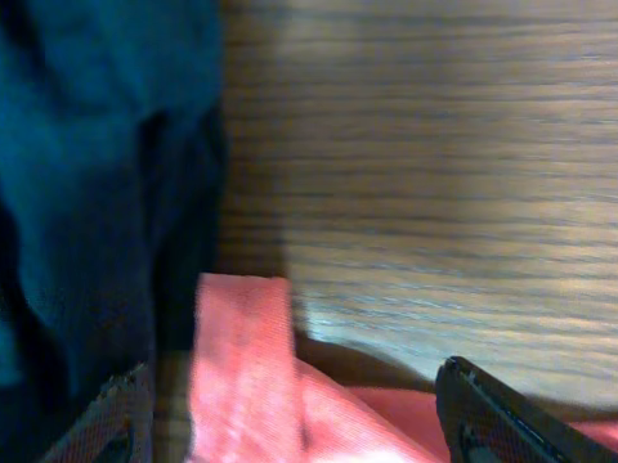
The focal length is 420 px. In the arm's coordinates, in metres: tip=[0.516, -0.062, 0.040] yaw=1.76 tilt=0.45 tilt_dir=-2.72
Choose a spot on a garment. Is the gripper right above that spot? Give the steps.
Garment: pixel (53, 147)
Where the gripper would land: (307, 330)
Error right in the picture: about -0.074 m
Error up in the picture: about 0.057 m
Picture right, in the arm's axes = (cos(yaw), sin(yaw)) = (cos(1.76), sin(1.76)) = (-0.188, 0.982)
Picture up, in the arm's axes = (-sin(yaw), cos(yaw)) = (-0.982, -0.188)
Move = error right * picture right + error up * picture up = -0.074 * (-0.188, 0.982) + 0.057 * (-0.982, -0.188) = (-0.042, -0.083) m
Target = tip + move = (0.516, -0.062) + (-0.042, -0.083) = (0.474, -0.145) m
Length of the move = sqrt((-0.042)^2 + (-0.083)^2) = 0.093 m
Lined up (within 0.02 m)? 0.093 >= 0.02, so no
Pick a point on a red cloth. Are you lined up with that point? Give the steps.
Red cloth: pixel (276, 413)
Where the gripper would land: (307, 330)
Error right in the picture: about -0.008 m
Error up in the picture: about -0.023 m
Picture right, in the arm's axes = (cos(yaw), sin(yaw)) = (cos(1.76), sin(1.76)) = (-0.188, 0.982)
Picture up, in the arm's axes = (-sin(yaw), cos(yaw)) = (-0.982, -0.188)
Move = error right * picture right + error up * picture up = -0.008 * (-0.188, 0.982) + (-0.023) * (-0.982, -0.188) = (0.024, -0.004) m
Target = tip + move = (0.516, -0.062) + (0.024, -0.004) = (0.540, -0.066) m
Length of the move = sqrt(0.024^2 + (-0.004)^2) = 0.024 m
Lined up (within 0.02 m)? 0.024 >= 0.02, so no
